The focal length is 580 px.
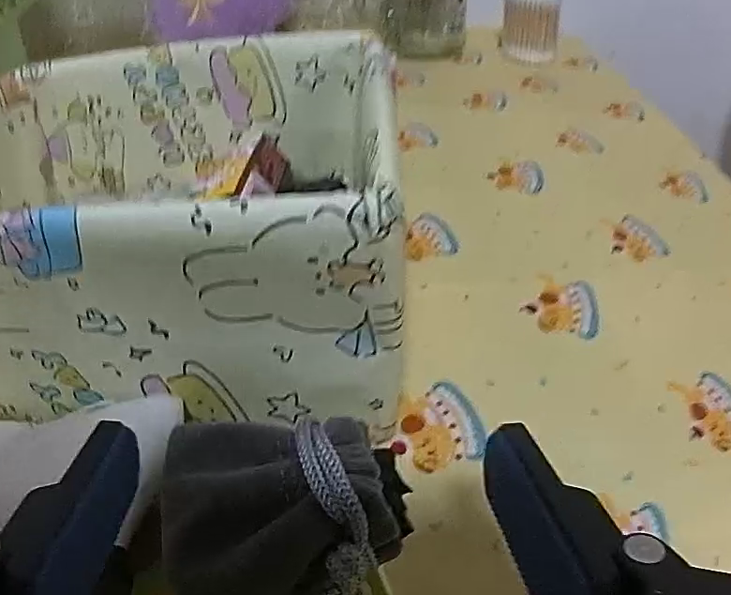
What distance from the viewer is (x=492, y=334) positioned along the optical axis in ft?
0.781

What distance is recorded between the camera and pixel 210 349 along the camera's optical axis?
16.4 centimetres

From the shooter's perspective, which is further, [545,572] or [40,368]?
[40,368]

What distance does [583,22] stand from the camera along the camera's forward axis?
59.2cm

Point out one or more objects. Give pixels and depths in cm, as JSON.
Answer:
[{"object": "box", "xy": [147, 294], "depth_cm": 14.9}, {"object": "grey knit pouch", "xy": [278, 521], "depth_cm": 12.3}]

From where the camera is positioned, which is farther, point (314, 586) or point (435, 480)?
point (435, 480)

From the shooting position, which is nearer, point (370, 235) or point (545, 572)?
point (545, 572)

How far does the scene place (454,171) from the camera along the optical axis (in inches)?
13.39

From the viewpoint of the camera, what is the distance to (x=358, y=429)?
13.7cm

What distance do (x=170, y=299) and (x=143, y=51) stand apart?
163mm

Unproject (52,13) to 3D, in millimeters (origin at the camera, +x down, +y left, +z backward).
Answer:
(-334, 361, -544)

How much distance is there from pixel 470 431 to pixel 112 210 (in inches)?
5.52

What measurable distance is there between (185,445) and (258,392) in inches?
1.71

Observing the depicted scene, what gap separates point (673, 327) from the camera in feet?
0.778

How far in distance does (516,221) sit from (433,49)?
27.7 centimetres

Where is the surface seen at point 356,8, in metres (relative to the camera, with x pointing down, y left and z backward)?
(-0.315, 0.005, -0.579)

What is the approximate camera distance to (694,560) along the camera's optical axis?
0.511 ft

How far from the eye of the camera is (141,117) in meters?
0.262
